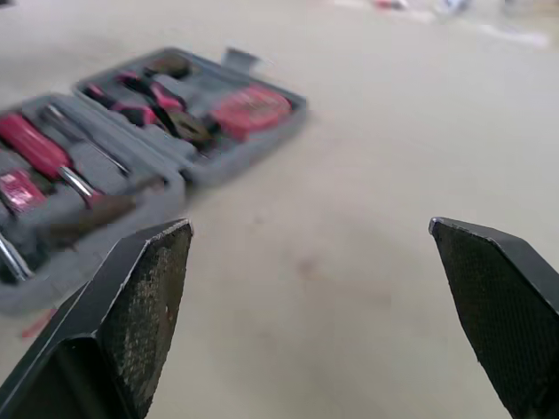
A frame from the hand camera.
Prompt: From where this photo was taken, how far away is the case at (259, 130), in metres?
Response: 0.261 m, roughly.

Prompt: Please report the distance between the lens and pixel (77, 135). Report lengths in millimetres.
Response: Looks like 274 mm.

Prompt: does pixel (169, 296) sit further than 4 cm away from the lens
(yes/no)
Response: yes

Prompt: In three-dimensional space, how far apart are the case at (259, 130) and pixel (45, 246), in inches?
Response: The distance is about 6.2 in.

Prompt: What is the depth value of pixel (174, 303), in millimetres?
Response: Depth: 85 mm.

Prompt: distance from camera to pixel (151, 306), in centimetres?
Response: About 7.1 cm.

